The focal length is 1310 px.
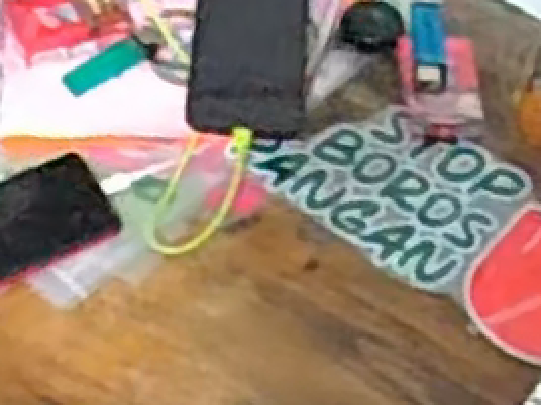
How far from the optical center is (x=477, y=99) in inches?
36.54

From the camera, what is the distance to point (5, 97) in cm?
92.8

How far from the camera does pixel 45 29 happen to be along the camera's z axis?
952 millimetres

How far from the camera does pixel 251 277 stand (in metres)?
0.847

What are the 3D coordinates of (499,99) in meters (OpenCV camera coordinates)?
(0.162, -0.073, 0.928)

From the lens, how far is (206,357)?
2.635ft

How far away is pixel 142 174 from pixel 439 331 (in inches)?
8.93

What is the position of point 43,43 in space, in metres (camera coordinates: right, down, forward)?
(-0.166, -0.116, 0.951)

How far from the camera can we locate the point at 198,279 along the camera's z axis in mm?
841

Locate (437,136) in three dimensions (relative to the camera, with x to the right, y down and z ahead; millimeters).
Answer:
(117, -47, 922)

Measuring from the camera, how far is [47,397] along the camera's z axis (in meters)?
0.779

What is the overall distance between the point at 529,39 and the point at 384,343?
27.4cm

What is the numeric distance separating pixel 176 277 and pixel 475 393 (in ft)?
0.659

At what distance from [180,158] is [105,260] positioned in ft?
0.308

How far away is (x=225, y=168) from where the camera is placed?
0.887 m

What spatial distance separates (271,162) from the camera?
0.909 metres

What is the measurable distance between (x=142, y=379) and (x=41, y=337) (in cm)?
6.9
